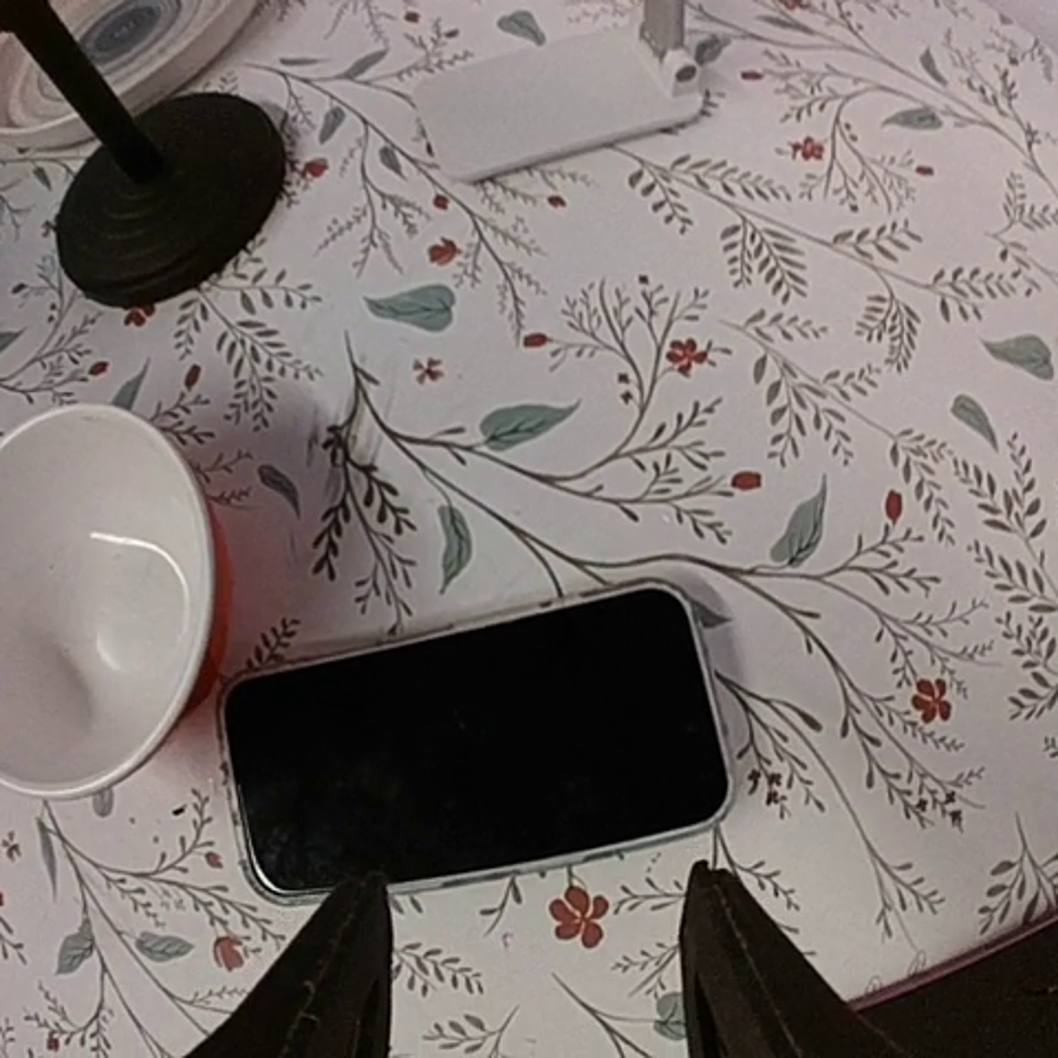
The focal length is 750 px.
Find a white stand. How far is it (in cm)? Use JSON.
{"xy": [580, 93], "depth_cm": 27.2}
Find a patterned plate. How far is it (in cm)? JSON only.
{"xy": [150, 45], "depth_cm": 31.4}
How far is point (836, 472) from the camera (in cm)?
22.8
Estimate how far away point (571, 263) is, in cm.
25.7
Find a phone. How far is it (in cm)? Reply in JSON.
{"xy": [536, 739], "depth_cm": 20.6}
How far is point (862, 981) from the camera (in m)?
0.186
